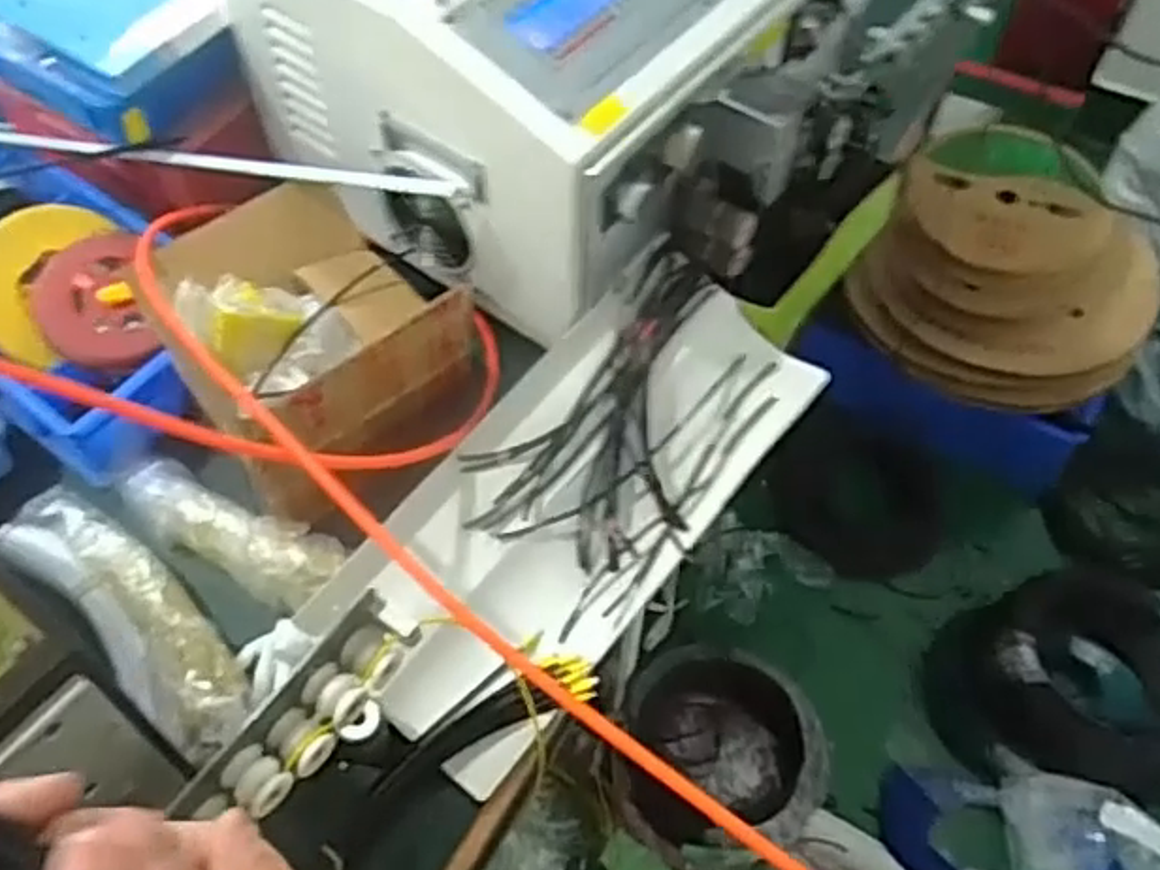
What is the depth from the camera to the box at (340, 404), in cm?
84.5
